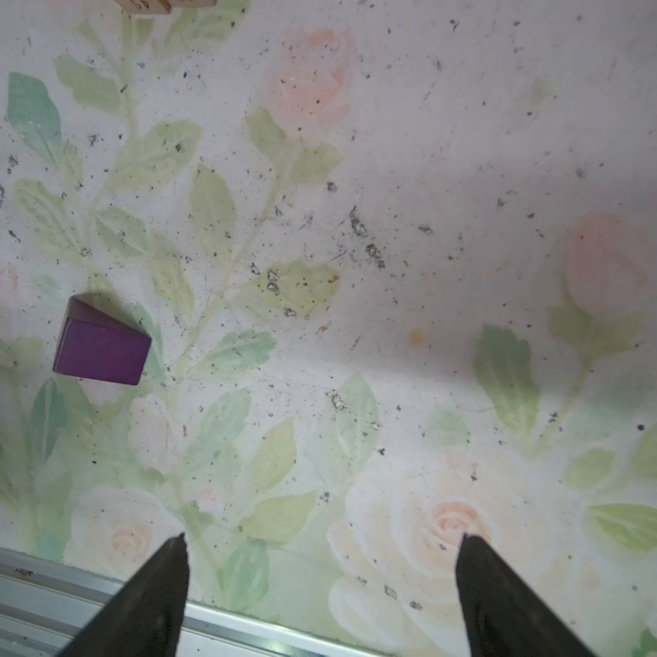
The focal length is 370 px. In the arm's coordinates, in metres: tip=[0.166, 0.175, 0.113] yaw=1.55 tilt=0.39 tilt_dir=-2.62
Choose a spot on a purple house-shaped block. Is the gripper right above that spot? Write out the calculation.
Purple house-shaped block: pixel (101, 349)
Going straight down, the gripper lands at: (360, 421)
Error right in the image ≈ -0.139 m
Error up in the image ≈ 0.036 m
Image right, in the arm's axes = (cos(yaw), sin(yaw)) = (cos(1.55), sin(1.55)) = (0.021, 1.000)
Image up, in the arm's axes = (-sin(yaw), cos(yaw)) = (-1.000, 0.021)
Move = error right × image right + error up × image up = -0.139 × (0.021, 1.000) + 0.036 × (-1.000, 0.021) = (-0.039, -0.138) m
Goal = tip + move = (0.166, 0.175) + (-0.039, -0.138) = (0.127, 0.037) m
Distance to move = √((-0.039)² + (-0.138)²) = 0.143 m
Lined up (within 0.02 m)? 0.143 ≥ 0.02, so no
